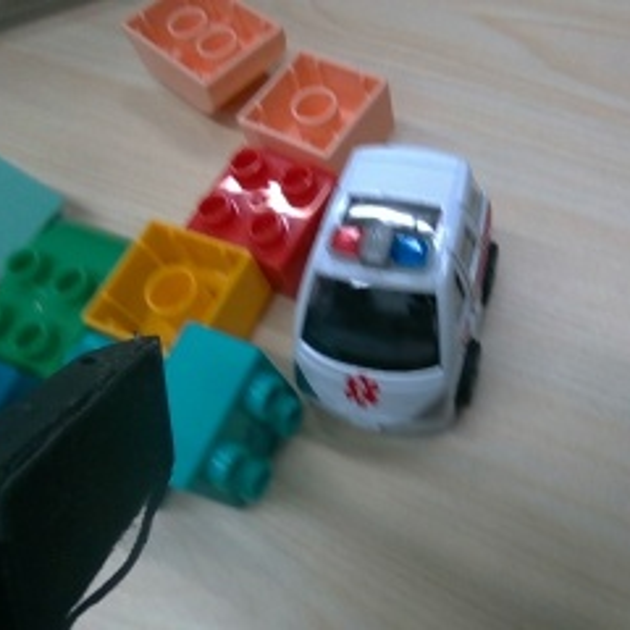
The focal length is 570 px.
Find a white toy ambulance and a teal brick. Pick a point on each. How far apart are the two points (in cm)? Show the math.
White toy ambulance: at (402, 263), depth ≈ 11.5 cm
Teal brick: at (234, 408), depth ≈ 11.7 cm
Difference across the image ≈ 4.5 cm
Depth difference = 11.7 − 11.5 = 0.2 cm
Straight-line distance = √(difference across the image² + depth difference²) = √(4.5² + 0.2²) = 4.5 cm
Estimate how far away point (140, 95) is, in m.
0.206
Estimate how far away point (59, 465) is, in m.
0.060
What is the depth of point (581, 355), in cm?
14.5
